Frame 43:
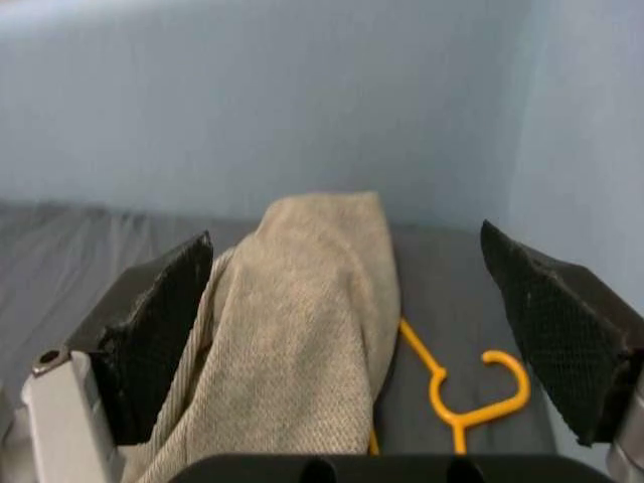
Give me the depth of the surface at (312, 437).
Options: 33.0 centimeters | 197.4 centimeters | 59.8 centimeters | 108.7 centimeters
33.0 centimeters

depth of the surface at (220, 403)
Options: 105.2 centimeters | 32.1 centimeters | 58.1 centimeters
32.1 centimeters

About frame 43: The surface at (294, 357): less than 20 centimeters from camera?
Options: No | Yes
No

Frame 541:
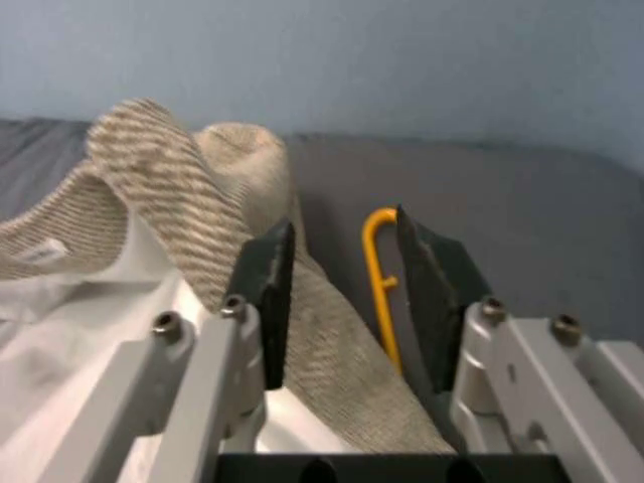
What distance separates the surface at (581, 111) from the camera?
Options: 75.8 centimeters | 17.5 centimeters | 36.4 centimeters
36.4 centimeters

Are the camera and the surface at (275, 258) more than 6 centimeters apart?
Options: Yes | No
Yes

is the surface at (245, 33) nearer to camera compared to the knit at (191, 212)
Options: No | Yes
No

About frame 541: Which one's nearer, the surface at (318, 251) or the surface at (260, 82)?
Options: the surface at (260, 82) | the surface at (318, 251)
the surface at (318, 251)

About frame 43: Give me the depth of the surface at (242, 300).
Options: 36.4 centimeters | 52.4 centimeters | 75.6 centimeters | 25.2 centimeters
36.4 centimeters

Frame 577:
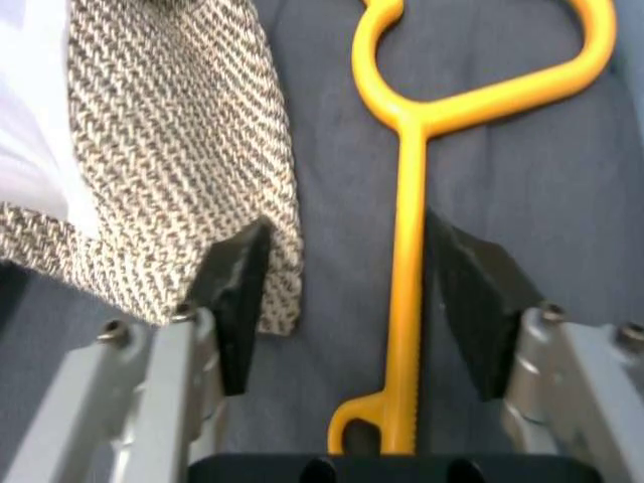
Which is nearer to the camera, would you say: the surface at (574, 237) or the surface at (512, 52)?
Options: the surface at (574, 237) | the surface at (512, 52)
the surface at (574, 237)

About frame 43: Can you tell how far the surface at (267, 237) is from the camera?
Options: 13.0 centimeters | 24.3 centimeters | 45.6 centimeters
45.6 centimeters

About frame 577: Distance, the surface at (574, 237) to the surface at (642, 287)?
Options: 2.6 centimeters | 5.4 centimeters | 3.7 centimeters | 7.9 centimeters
2.6 centimeters

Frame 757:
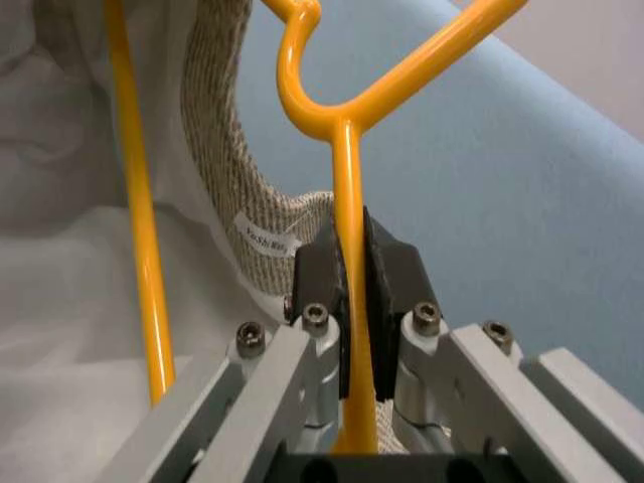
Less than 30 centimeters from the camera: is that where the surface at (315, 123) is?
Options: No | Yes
Yes

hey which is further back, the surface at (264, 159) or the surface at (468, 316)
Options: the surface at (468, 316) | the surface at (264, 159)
the surface at (264, 159)

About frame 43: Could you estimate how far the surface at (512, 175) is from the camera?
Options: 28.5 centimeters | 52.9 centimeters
52.9 centimeters

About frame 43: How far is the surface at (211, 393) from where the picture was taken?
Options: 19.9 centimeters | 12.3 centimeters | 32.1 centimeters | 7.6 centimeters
32.1 centimeters

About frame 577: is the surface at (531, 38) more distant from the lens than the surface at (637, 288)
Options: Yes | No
Yes

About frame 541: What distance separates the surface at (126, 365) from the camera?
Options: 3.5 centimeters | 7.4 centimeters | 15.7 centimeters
7.4 centimeters

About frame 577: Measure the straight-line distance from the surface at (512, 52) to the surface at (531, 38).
1.0 centimeters.

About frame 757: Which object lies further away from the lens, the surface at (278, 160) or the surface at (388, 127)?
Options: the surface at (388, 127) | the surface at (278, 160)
the surface at (278, 160)

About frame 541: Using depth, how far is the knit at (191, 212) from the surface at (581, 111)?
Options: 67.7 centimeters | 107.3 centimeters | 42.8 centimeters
42.8 centimeters

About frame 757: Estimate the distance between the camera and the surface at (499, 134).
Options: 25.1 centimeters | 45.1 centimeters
45.1 centimeters

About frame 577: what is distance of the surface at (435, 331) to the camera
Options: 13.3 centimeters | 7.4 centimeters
13.3 centimeters

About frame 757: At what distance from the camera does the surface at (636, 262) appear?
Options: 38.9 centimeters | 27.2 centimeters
38.9 centimeters

